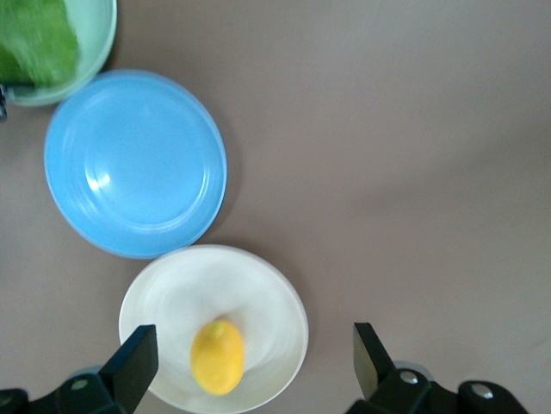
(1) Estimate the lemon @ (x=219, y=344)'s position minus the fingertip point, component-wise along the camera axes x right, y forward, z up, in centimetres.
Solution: (-5.5, 21.0, -9.3)
